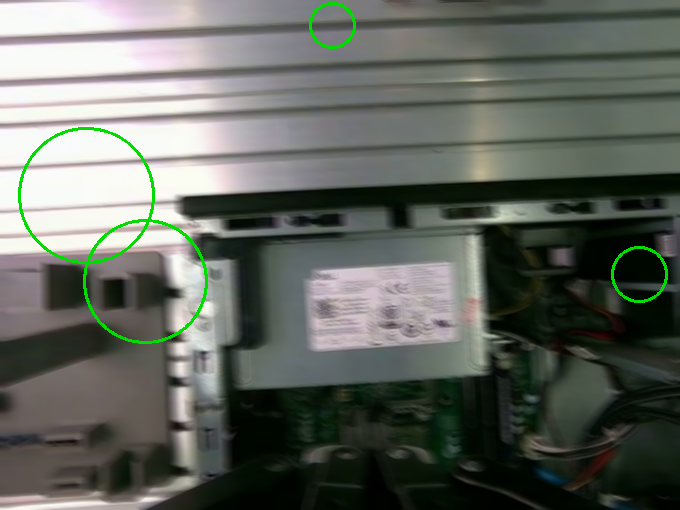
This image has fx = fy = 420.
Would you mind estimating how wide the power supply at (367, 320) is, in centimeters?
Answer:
The power supply at (367, 320) is approximately 7.8 cm in width.
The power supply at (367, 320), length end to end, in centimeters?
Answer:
In real life, the power supply at (367, 320) is about 11.4 cm long.
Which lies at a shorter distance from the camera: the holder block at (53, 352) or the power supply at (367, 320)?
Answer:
Checking the holder block at (53, 352) against the power supply at (367, 320), the one with less depth is the power supply.
